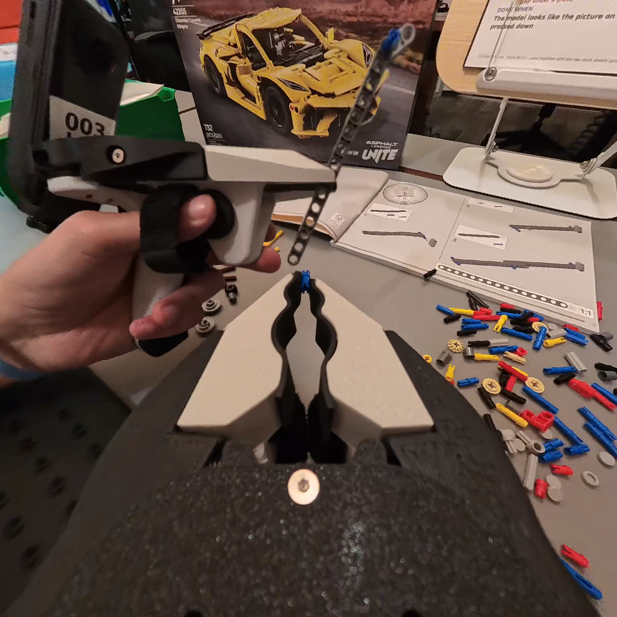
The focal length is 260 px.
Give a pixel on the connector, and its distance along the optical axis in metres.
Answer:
[406, 33], 0.121 metres

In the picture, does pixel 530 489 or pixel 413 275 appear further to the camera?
pixel 413 275

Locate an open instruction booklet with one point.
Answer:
[467,240]

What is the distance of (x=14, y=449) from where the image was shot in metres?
0.173

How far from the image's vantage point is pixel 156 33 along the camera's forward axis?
0.855 m

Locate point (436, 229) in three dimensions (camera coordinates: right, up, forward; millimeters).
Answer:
(164, 101, 333)

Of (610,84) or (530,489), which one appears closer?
(530,489)

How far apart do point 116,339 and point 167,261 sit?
78 mm

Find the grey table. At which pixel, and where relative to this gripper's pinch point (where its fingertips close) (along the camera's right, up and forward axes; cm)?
(384, 310), offset (7.7, -1.7, 10.9)

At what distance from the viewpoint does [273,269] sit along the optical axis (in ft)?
0.568

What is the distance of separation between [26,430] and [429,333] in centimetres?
32.1

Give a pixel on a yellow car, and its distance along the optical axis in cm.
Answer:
(300, 83), 40.0 cm

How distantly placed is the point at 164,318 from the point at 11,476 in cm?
14.2

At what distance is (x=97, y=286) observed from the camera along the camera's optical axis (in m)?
0.146

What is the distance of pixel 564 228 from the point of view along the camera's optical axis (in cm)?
32.5

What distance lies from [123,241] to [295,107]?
421mm

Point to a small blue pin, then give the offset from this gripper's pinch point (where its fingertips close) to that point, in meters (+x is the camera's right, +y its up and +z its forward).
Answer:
(304, 283), offset (-0.001, -0.001, -0.009)

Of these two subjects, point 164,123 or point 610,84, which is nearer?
point 610,84

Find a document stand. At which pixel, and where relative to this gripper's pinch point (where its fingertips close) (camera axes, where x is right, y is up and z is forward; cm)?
(534,173), offset (35.0, 19.4, 24.8)

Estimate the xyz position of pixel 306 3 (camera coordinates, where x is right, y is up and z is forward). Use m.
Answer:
(-0.003, 0.398, 0.338)

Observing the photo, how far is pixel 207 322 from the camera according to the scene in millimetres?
254

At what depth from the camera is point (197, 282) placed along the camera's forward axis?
0.567 feet

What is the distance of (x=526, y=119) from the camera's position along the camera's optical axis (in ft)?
7.254
